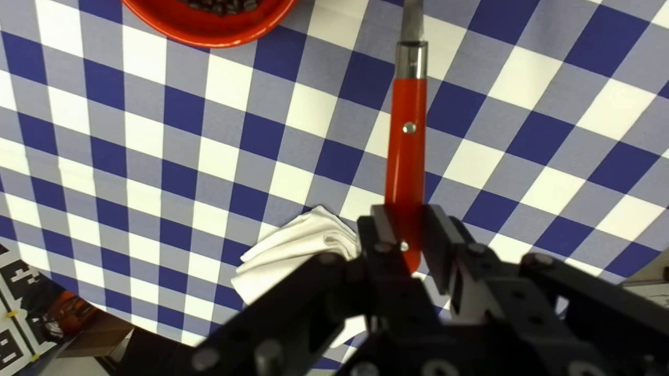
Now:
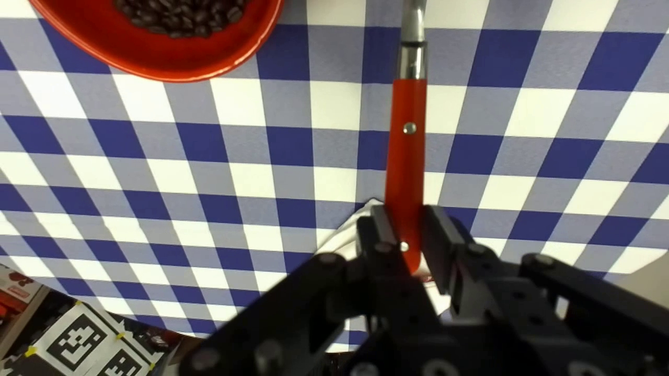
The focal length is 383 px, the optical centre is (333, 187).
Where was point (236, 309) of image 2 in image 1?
[159, 290]
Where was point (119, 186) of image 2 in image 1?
[88, 130]
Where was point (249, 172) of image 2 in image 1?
[216, 150]
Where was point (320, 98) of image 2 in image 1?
[299, 100]
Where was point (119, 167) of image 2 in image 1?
[96, 112]
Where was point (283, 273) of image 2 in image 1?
[217, 261]
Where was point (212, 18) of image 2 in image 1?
[231, 2]
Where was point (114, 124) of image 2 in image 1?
[106, 70]
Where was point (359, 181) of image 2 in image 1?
[312, 186]
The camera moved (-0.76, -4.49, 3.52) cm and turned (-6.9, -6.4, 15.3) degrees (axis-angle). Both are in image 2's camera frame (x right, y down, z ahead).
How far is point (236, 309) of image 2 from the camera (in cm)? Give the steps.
Match in image 1: (159, 290)
Lens distortion: small
With the camera's turn undone = (159, 290) rotated by (6.9, 6.4, -15.3) degrees = (237, 273)
Disparity in y = 273 − 309 = -36 px
Pixels from centre = 273 − 187 = 86 px
Depth = (focal length × move down − pixels from centre × move ahead) / disparity = (383 × (-4.49) − 86 × 3.52) / (-36) = (-1719.67 − 302.72) / (-36) = -2022.39 / (-36) = 56.2 cm
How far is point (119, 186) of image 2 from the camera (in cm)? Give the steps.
Match in image 1: (88, 130)
Lens distortion: small
With the camera's turn undone = (88, 130) rotated by (6.9, 6.4, -15.3) degrees = (129, 146)
Disparity in y = 146 − 186 = -40 px
Pixels from centre = 146 − 187 = -41 px
Depth = (focal length × move down − pixels from centre × move ahead) / disparity = (383 × (-4.49) − (-41) × 3.52) / (-40) = (-1719.67 − (-144.32)) / (-40) = -1575.35 / (-40) = 39.4 cm
